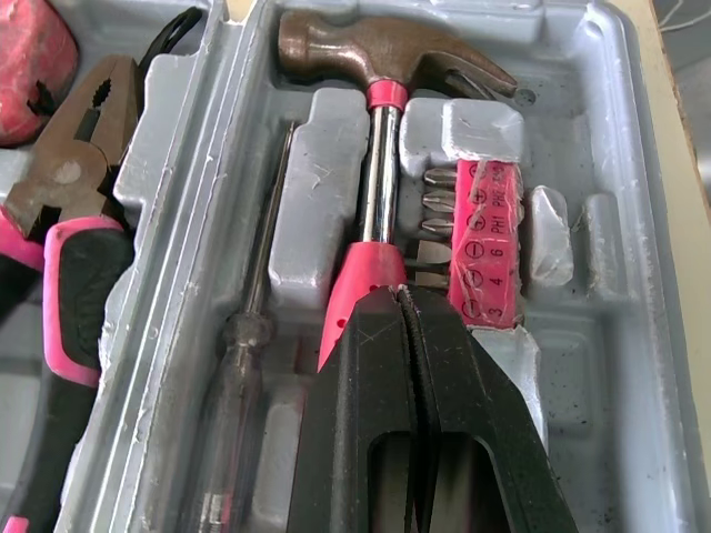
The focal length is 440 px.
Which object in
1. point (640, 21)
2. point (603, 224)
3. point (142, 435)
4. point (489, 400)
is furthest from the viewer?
point (640, 21)

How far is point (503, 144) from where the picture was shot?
122 millimetres

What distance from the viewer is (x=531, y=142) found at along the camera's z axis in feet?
0.443

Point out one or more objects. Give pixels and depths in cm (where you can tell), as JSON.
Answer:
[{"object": "clear-handled screwdriver", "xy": [239, 368]}, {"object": "pink bit holder", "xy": [489, 238], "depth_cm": 11.4}, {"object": "hammer", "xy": [378, 167], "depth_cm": 12.3}]

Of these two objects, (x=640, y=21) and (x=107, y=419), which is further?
(x=640, y=21)

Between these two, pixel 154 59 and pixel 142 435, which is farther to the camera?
pixel 154 59

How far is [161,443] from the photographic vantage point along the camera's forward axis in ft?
0.308

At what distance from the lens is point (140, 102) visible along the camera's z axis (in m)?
0.134

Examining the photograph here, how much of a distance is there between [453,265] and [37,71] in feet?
0.459

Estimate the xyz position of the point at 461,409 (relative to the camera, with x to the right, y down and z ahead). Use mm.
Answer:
(15, 20, 61)

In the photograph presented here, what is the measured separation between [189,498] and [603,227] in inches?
4.85

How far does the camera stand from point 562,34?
14.1 centimetres

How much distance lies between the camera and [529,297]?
11.5 centimetres

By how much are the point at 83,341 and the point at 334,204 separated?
0.234 ft

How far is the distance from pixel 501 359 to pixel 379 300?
0.112 feet

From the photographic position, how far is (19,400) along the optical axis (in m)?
0.109

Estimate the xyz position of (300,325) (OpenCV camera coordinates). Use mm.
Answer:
(-15, 16, 115)

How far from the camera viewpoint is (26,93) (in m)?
0.132
